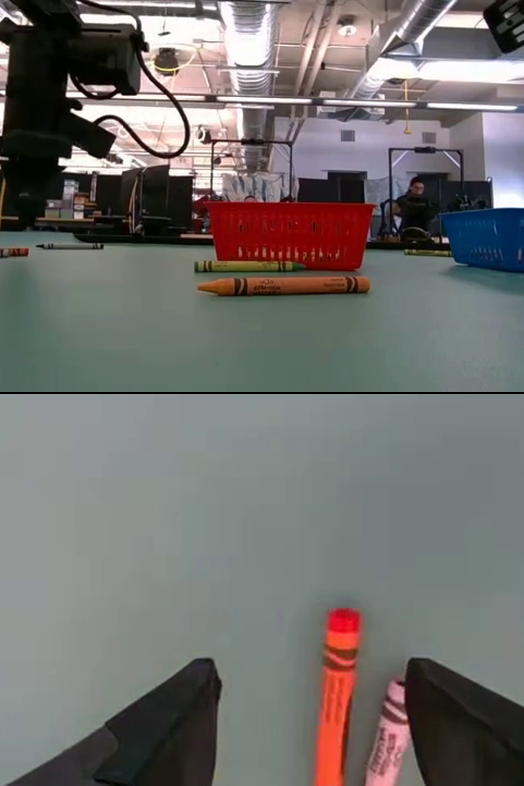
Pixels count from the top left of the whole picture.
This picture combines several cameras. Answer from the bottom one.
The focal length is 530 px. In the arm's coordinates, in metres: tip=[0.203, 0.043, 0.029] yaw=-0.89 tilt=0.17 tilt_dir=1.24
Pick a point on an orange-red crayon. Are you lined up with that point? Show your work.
Orange-red crayon: at (335, 736)
Where the gripper would land: (312, 632)
Gap right in the picture ≈ 0.007 m
Gap up in the picture ≈ -0.028 m
Picture right, in the arm's axes = (cos(yaw), sin(yaw)) = (cos(-0.89), sin(-0.89)) = (0.629, -0.777)
Picture up, in the arm's axes = (-sin(yaw), cos(yaw)) = (0.777, 0.629)
Move = gap right × picture right + gap up × picture up = 0.007 × (0.629, -0.777) + (-0.028) × (0.777, 0.629) = (-0.017, -0.023) m
Goal = tip + move = (0.203, 0.043) + (-0.017, -0.023) = (0.186, 0.020) m
Length of the move = √((-0.017)² + (-0.023)²) = 0.029 m
Lined up (within 0.02 m)? 0.029 ≥ 0.02, so no
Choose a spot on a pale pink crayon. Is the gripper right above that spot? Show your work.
Pale pink crayon: at (376, 775)
Where the gripper would land: (312, 632)
Gap right in the picture ≈ 0.019 m
Gap up in the picture ≈ -0.042 m
Picture right, in the arm's axes = (cos(yaw), sin(yaw)) = (cos(-0.89), sin(-0.89)) = (0.629, -0.777)
Picture up, in the arm's axes = (-sin(yaw), cos(yaw)) = (0.777, 0.629)
Move = gap right × picture right + gap up × picture up = 0.019 × (0.629, -0.777) + (-0.042) × (0.777, 0.629) = (-0.021, -0.041) m
Goal = tip + move = (0.203, 0.043) + (-0.021, -0.041) = (0.182, 0.002) m
Length of the move = √((-0.021)² + (-0.041)²) = 0.046 m
Lined up (within 0.02 m)? 0.046 ≥ 0.02, so no
